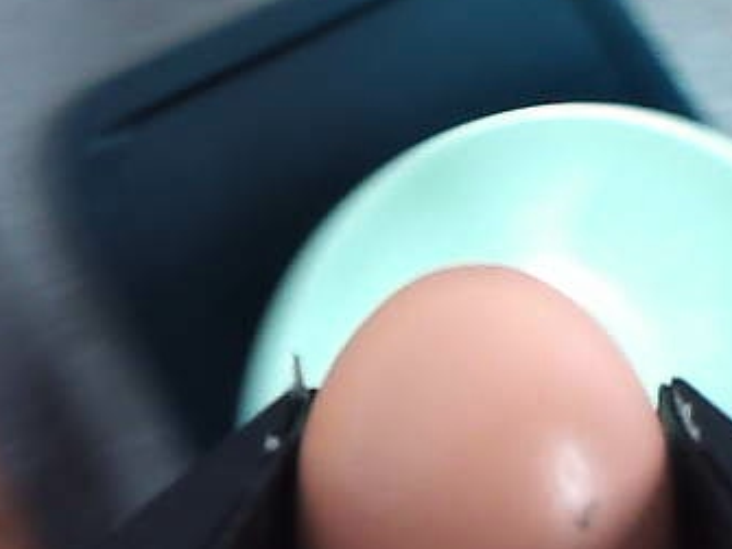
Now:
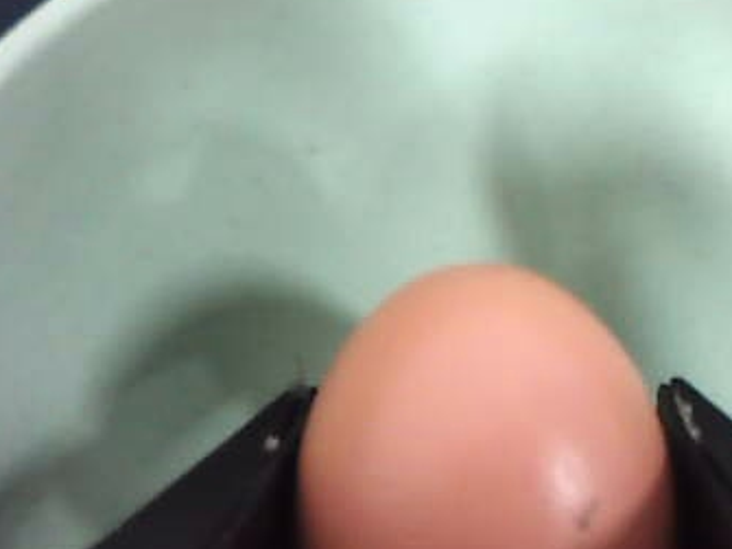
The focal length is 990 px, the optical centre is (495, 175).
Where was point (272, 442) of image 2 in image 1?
on the gripper
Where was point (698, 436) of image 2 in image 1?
on the gripper
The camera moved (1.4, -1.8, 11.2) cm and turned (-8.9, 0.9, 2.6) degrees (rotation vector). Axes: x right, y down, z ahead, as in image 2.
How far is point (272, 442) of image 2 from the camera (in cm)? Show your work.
In image 1: it moves with the camera, so can't triangulate
Estimated depth ≈ 10.8 cm
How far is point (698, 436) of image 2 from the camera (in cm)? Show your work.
In image 1: it moves with the camera, so can't triangulate
Estimated depth ≈ 10.9 cm
